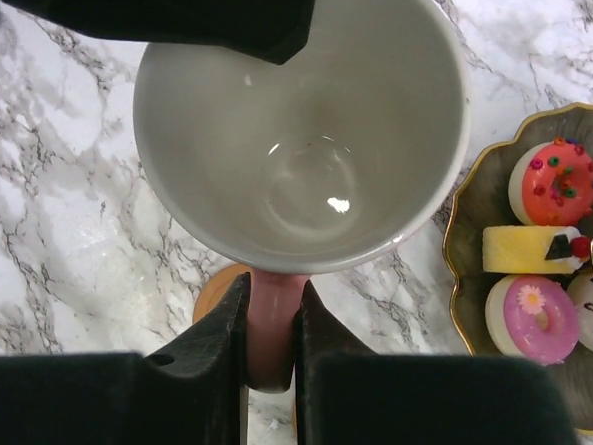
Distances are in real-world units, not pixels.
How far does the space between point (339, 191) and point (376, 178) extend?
0.02 m

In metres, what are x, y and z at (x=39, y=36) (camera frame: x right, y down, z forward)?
(-0.214, -0.155, 0.325)

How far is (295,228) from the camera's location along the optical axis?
160 mm

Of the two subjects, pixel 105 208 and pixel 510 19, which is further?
pixel 510 19

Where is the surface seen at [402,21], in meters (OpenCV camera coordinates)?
(0.027, -0.051, 0.100)

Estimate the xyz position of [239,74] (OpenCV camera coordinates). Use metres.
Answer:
(-0.019, -0.048, 0.128)

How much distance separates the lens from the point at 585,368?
1.004ft

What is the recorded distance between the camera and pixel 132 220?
0.31 metres

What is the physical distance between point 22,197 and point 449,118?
33.4 centimetres

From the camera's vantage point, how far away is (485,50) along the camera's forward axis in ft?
1.15

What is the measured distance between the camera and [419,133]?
4.36 inches

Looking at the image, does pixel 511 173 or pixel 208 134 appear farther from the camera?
pixel 511 173

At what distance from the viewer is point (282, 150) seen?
0.16 m

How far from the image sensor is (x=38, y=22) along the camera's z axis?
12.83 inches

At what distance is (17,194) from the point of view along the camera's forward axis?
309 millimetres

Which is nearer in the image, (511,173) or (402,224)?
(402,224)

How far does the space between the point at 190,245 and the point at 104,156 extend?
0.10 metres

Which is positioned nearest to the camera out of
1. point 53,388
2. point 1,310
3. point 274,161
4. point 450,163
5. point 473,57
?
point 53,388

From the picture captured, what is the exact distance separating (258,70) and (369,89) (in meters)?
0.04

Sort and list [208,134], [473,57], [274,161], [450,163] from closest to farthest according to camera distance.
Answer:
[450,163] → [208,134] → [274,161] → [473,57]

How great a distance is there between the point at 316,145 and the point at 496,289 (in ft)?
0.71

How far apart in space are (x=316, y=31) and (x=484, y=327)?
0.26m

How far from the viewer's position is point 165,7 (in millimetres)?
86
